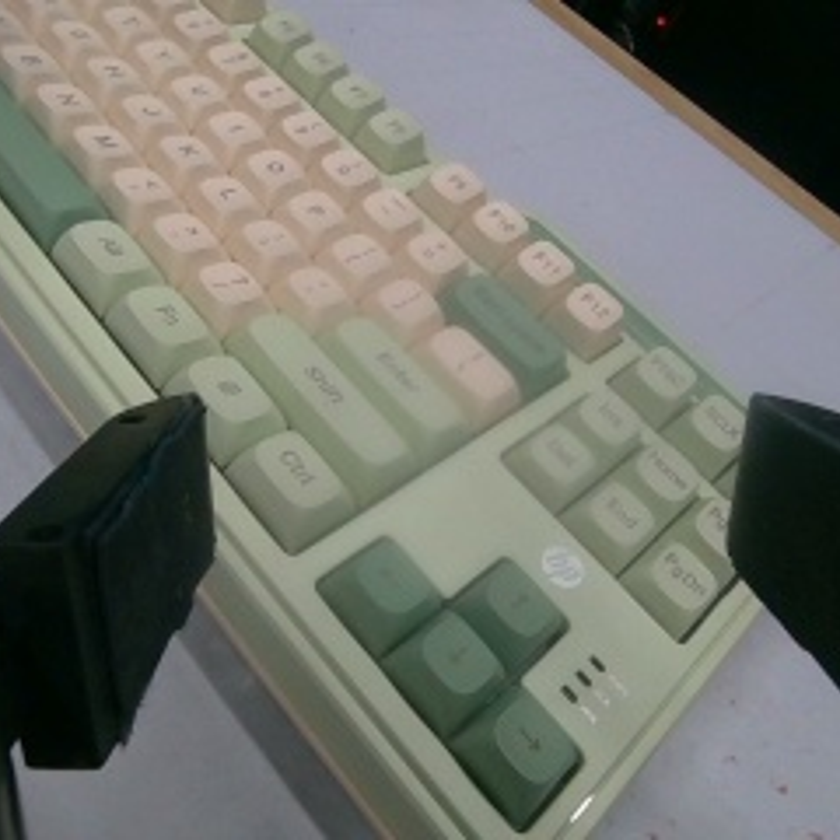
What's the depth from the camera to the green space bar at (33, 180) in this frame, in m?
It's about 0.180 m away.
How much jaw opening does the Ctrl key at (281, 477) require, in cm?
I'd put it at 2.2 cm.
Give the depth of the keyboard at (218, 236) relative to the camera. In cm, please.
It's 19.3 cm away.
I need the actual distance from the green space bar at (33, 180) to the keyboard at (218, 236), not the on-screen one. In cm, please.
I get 4.4 cm.
